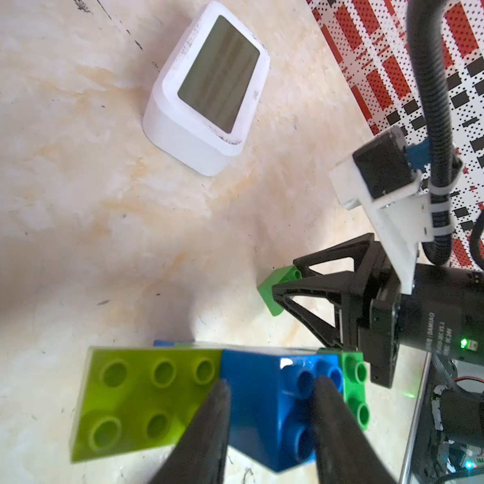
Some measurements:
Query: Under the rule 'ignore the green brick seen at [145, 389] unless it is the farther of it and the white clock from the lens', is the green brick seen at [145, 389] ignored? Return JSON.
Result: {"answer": "yes"}
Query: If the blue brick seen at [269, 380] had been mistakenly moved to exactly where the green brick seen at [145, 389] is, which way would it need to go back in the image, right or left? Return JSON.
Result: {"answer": "right"}
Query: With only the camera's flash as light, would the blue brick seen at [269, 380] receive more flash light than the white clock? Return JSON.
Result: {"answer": "yes"}
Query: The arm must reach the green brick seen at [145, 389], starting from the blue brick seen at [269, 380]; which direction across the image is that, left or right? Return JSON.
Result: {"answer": "left"}
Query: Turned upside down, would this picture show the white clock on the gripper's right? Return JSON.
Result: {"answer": "yes"}
